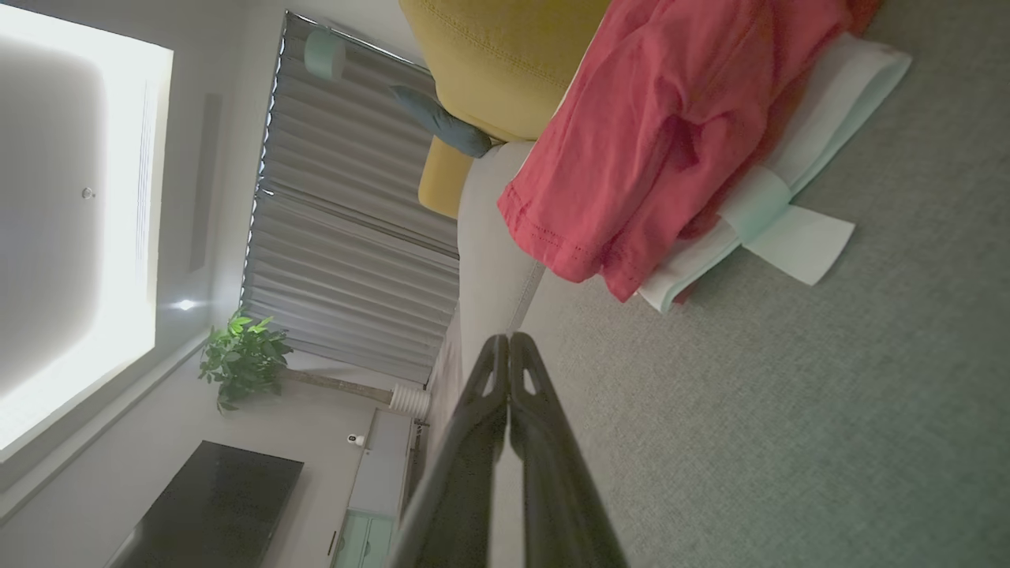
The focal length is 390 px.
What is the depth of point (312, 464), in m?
2.984
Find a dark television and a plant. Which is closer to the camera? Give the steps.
Dark television: at (208, 523), depth ≈ 226.8 cm
Plant: at (243, 361), depth ≈ 323.3 cm
Compare the depths: 226.8 < 323.3
Answer: dark television
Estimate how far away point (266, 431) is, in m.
3.077
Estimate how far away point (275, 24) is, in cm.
305.2
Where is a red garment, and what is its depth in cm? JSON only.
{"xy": [692, 61], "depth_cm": 14.4}
